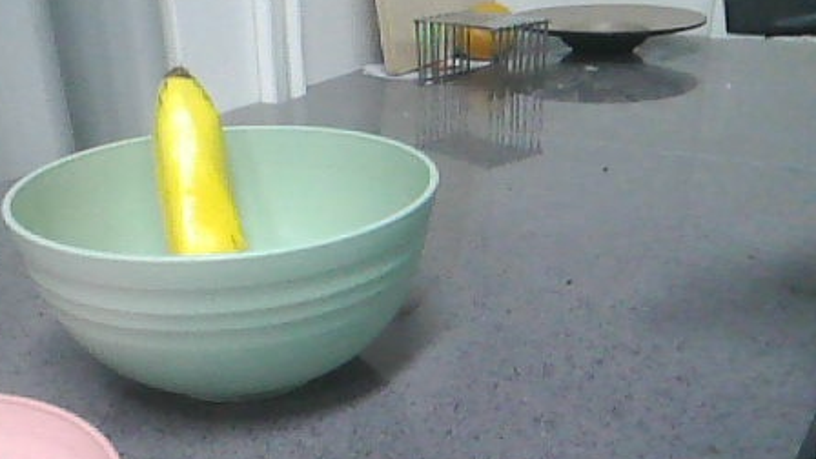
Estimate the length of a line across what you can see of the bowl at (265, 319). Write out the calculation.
Physical span ≈ 16.1 cm
Edges: (36, 285), (423, 241)
Span in pixels = √((423 − 36)² + (285 − 241)²) = 389 px
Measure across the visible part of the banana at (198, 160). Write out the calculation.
Physical span ≈ 3.8 cm
Edges: (155, 170), (224, 155)
Span in pixels = √((224 − 155)² + (170 − 155)²) = 71 px
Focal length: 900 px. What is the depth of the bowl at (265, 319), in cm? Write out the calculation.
Depth = focal length × physical span ÷ span in pixels = 900 × 16.1 ÷ 389 = 37.2 cm
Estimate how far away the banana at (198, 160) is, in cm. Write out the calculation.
Depth = focal length × physical span ÷ span in pixels = 900 × 3.8 ÷ 71 = 48.2 cm
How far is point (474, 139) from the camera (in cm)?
78.7
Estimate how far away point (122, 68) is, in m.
0.826
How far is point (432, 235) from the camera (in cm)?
58.9
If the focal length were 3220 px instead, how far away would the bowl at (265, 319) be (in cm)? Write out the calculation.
Depth = focal length × physical span ÷ span in pixels = 3220 × 16.1 ÷ 389 = 133.3 cm
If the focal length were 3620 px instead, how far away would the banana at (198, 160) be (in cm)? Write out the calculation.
Depth = focal length × physical span ÷ span in pixels = 3620 × 3.8 ÷ 71 = 193.7 cm
